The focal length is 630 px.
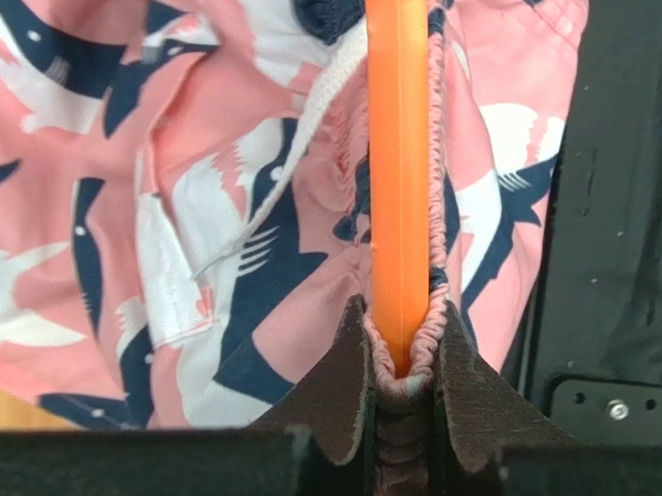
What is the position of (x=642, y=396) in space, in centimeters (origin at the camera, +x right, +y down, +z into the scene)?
(17.0, 8.2, 32.3)

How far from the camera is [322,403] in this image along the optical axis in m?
0.09

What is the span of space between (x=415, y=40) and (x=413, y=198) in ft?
0.09

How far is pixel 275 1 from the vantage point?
0.23 meters

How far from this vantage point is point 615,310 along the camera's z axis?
0.32m

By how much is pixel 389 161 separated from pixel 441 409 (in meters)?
0.05

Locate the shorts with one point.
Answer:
[78, 177]

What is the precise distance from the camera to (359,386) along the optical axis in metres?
0.09

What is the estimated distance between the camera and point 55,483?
0.04 m

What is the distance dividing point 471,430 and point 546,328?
0.27 meters

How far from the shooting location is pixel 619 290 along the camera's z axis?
0.32m

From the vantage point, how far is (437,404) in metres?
0.09

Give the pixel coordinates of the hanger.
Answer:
(394, 105)

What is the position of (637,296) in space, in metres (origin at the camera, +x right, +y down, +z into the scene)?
(0.167, 0.027, 0.322)

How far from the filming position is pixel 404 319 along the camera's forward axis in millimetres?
114
